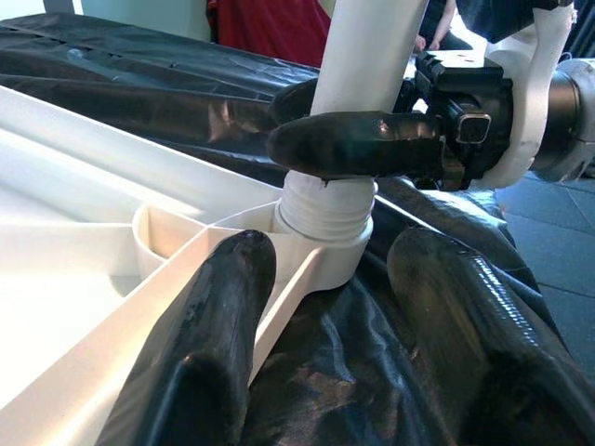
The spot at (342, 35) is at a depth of 157 mm.
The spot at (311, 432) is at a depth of 135 mm.
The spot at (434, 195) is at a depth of 298 mm.
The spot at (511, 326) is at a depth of 59 mm.
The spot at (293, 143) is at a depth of 155 mm.
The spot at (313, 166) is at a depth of 157 mm.
